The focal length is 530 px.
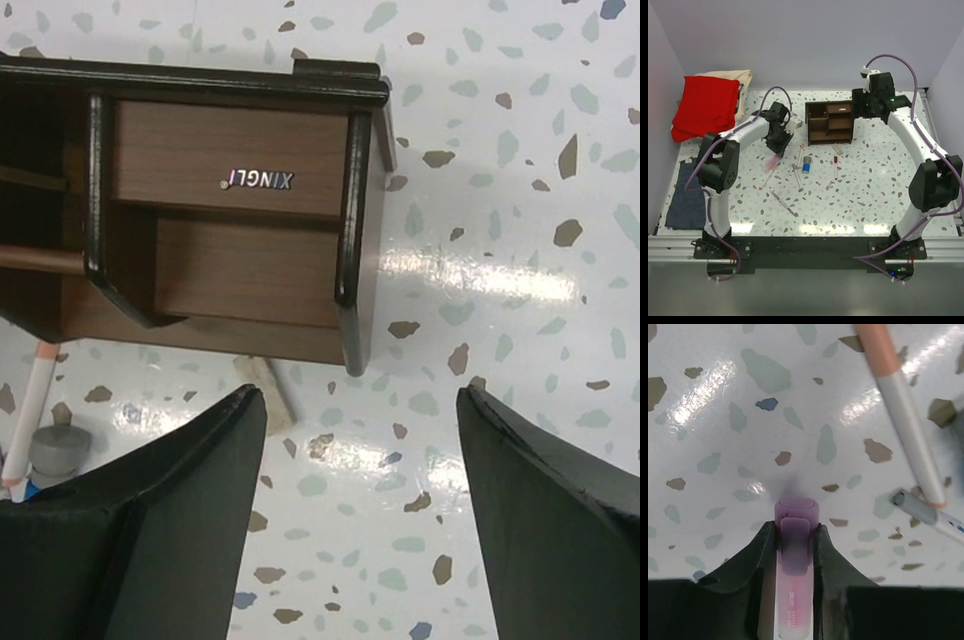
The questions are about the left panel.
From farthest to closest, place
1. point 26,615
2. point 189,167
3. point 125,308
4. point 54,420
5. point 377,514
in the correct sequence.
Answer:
point 54,420 > point 377,514 > point 125,308 > point 189,167 > point 26,615

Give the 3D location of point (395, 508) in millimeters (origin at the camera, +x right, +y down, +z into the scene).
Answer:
(49, 123, 337)

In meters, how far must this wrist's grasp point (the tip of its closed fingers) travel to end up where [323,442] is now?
0.202

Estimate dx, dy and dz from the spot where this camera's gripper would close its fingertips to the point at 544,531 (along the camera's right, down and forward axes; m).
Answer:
(0.021, 0.011, -0.076)

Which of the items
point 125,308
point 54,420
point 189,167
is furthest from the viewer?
point 54,420

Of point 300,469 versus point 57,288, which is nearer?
point 57,288

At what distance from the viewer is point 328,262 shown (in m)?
0.245

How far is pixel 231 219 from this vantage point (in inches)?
9.87

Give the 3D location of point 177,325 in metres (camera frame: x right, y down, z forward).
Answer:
(-0.080, 0.003, 0.304)

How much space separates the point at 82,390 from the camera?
1.199ft

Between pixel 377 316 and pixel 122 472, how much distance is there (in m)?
0.257

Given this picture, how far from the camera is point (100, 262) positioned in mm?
216

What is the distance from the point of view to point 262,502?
350 millimetres

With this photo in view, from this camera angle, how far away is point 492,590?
0.341 feet

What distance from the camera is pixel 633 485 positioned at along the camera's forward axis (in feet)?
0.237

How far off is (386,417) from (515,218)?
14.9 cm

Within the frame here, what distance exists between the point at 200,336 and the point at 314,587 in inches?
7.35

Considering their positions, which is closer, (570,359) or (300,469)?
(570,359)

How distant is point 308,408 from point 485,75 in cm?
23.5

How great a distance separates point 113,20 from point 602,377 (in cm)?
38.3

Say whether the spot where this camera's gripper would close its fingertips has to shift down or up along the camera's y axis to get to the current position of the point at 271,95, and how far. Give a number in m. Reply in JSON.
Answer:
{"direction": "up", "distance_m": 0.102}

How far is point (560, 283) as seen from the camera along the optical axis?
0.312 meters

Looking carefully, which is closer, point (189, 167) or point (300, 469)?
point (189, 167)

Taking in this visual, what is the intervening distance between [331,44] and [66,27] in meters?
0.173

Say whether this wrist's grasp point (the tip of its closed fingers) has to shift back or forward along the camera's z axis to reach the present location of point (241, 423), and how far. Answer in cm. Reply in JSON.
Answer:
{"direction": "back", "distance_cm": 2.8}

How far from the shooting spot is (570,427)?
31.6 cm

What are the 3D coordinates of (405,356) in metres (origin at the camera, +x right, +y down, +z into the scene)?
(0.055, 0.023, 0.330)
